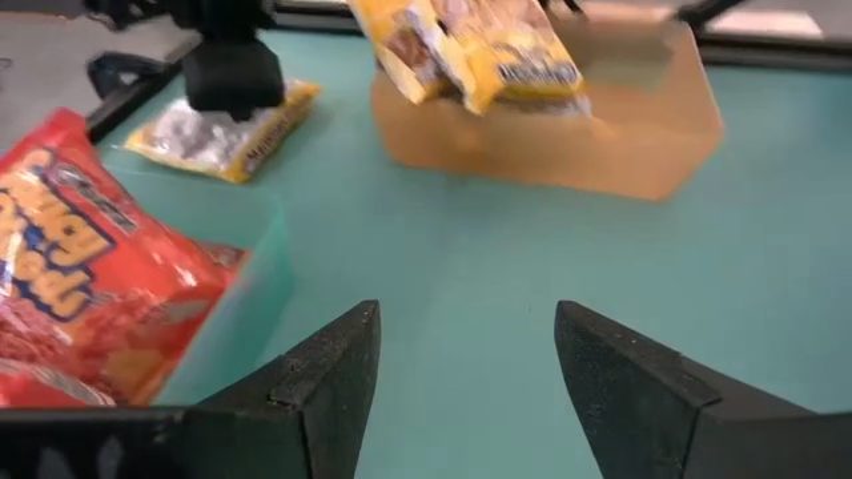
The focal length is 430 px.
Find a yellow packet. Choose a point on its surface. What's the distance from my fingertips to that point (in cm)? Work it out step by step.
Where the fingertips would meet: at (469, 319), depth ≈ 11.0 cm
Yellow packet: at (211, 145), depth ≈ 35.8 cm
Forward = object depth − fingertip depth = 35.8 − 11.0 = 24.8 cm
Right of the fingertips ≈ -19.3 cm
Down from the fingertips ≈ -10.1 cm
Distance = √(forward² + right² + down²) = √(24.8² + (-19.3)² + (-10.1)²) = 33.0 cm
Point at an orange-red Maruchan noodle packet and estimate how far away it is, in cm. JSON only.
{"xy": [113, 285], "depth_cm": 20.4}
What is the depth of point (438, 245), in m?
0.304
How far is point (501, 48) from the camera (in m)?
0.291
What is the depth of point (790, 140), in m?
0.369
